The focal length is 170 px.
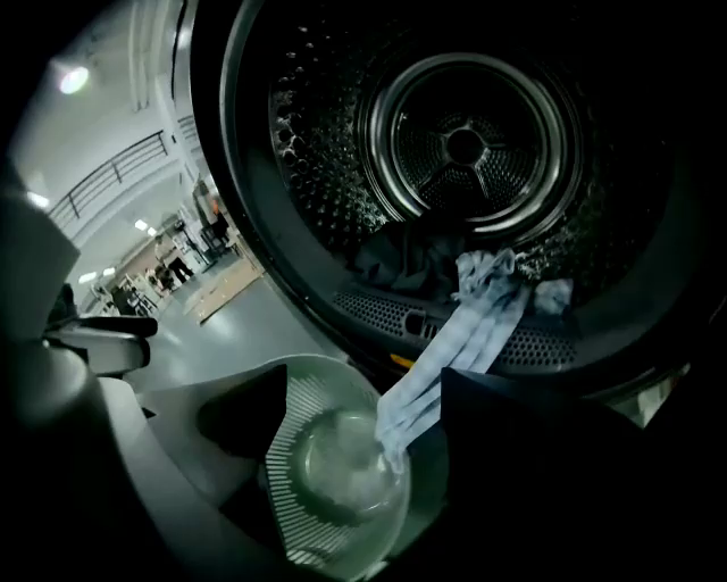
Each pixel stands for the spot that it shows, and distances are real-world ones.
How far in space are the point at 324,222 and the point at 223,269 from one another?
257.4 centimetres

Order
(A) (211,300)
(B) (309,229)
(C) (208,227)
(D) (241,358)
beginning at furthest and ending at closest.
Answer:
(C) (208,227), (A) (211,300), (D) (241,358), (B) (309,229)

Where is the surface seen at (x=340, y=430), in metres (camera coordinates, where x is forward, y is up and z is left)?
(0.386, -0.388, 0.063)

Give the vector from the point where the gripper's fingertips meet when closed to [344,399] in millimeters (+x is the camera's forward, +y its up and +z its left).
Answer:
(255, -211, 37)

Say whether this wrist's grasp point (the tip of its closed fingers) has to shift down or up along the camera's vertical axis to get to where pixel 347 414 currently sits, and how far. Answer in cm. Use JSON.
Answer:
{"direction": "down", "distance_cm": 29.1}

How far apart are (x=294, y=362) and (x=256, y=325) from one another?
756 millimetres

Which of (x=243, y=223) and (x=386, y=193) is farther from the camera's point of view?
(x=386, y=193)

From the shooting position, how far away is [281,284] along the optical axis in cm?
25.8

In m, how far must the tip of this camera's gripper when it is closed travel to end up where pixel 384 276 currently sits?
0.173

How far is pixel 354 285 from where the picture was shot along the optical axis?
268 mm

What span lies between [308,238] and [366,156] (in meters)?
0.381

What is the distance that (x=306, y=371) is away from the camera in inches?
11.15

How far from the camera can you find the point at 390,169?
1.522 ft

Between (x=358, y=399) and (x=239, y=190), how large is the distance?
0.431 meters

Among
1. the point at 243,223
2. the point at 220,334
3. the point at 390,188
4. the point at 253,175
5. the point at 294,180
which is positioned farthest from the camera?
the point at 220,334

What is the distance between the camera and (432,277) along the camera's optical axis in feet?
0.777

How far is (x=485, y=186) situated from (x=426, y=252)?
0.348 m

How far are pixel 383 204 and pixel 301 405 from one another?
0.616m

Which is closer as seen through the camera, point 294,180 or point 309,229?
point 309,229

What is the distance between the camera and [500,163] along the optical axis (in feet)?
1.002

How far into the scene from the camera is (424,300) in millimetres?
216

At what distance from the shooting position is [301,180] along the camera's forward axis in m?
0.319

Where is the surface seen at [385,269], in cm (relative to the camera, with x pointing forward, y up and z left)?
(25.9, 2.7, -3.4)

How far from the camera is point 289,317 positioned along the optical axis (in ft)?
2.695

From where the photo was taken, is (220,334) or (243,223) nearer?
(243,223)

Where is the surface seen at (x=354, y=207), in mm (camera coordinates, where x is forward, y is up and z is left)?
(441, 219, 23)

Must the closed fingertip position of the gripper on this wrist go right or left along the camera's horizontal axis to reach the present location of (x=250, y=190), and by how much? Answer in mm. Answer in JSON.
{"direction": "left", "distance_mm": 119}
